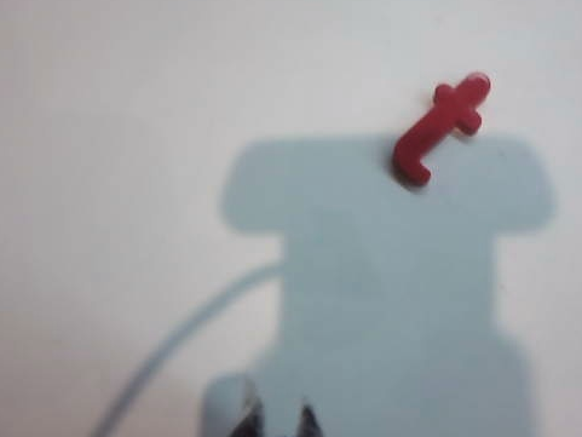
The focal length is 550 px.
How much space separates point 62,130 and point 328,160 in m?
0.074

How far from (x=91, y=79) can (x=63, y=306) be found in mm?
62

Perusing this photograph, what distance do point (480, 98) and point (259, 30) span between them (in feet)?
0.204

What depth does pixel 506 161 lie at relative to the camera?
136 millimetres

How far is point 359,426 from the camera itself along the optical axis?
0.445 feet

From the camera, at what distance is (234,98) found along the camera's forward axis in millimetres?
150

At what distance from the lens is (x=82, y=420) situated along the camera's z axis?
0.147 m

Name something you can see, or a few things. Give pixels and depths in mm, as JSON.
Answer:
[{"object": "tabletop", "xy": [81, 96], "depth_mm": 157}, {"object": "dark red letter", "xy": [439, 128], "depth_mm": 135}]

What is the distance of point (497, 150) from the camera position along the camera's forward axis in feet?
0.448

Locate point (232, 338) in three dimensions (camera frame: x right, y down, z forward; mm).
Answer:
(-15, 31, 143)

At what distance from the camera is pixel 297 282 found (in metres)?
0.142

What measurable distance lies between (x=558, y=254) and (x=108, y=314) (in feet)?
0.380

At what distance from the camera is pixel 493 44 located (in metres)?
0.139

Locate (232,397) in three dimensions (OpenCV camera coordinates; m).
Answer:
(-0.014, 0.045, 0.141)

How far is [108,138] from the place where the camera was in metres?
0.154
